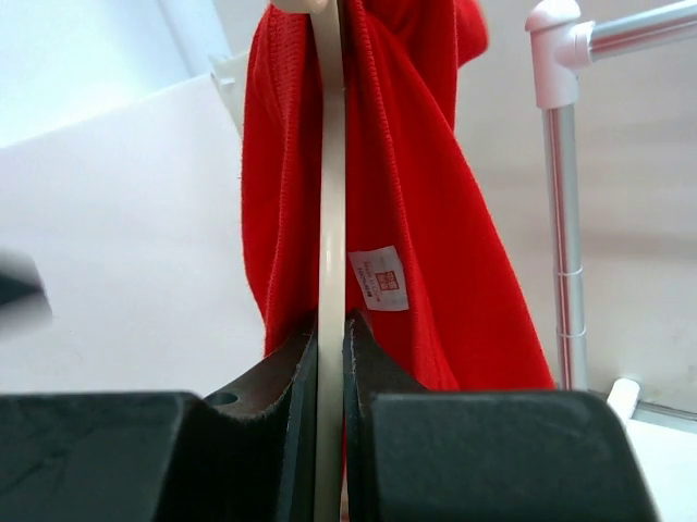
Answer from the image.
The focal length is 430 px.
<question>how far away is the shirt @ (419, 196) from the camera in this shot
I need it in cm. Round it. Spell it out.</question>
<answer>fifteen centimetres</answer>
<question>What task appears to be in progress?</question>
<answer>Handling a hanging cloth item.</answer>
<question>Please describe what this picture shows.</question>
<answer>A red fabric item with a small white label hangs behind a pale vertical bar, with dark gripper fingers in the foreground and a metallic pole with white joints to the right.</answer>
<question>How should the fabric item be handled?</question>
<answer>Grip the fabric gently and avoid pulling hard, so that it is not stretched or torn.</answer>
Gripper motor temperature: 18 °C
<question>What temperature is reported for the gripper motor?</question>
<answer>The reported gripper motor temperature is 18 °C.</answer>
